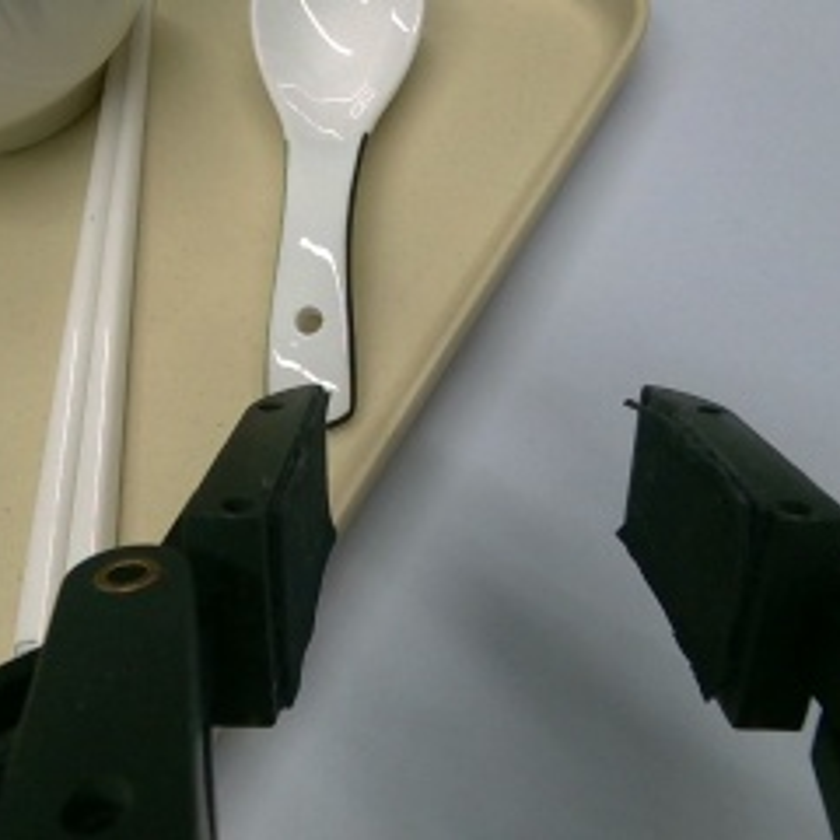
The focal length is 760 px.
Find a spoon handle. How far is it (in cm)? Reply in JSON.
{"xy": [309, 330], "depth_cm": 18.7}
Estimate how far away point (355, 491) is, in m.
0.171
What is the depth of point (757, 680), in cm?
8.0
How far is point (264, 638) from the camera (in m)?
0.077
